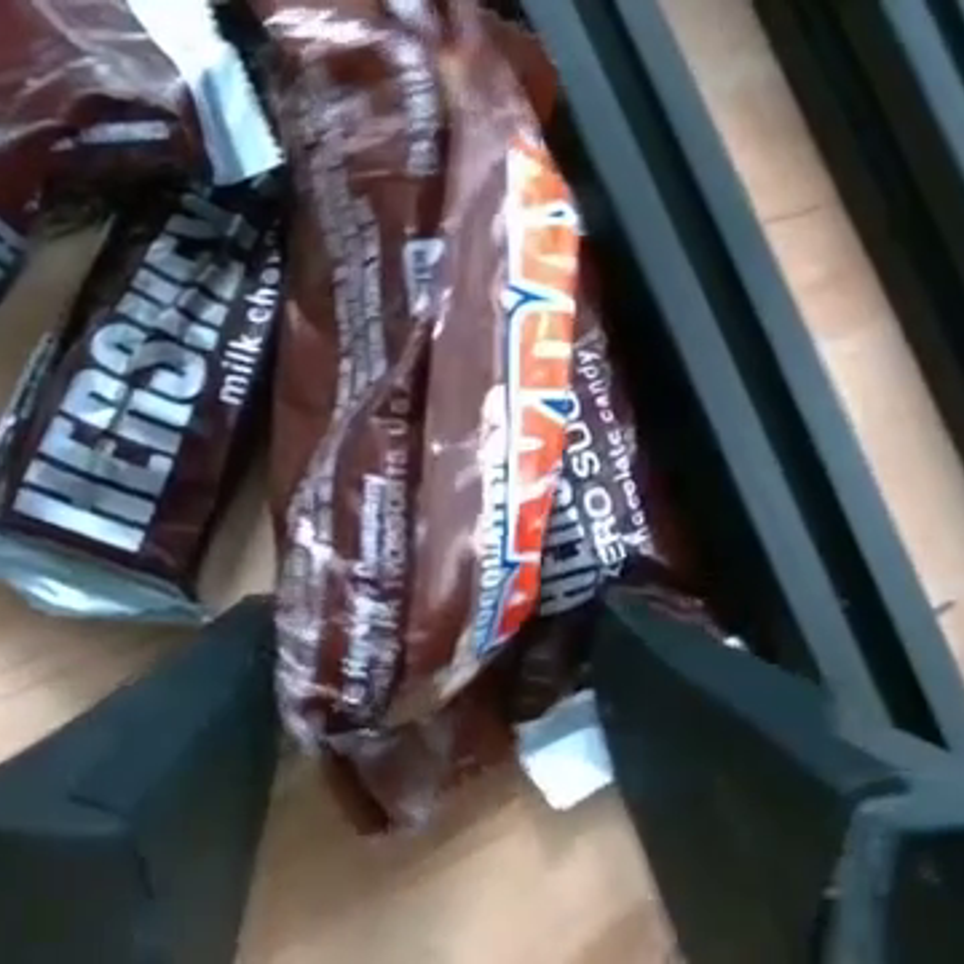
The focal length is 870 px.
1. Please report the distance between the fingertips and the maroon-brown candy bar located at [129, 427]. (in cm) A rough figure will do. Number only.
5
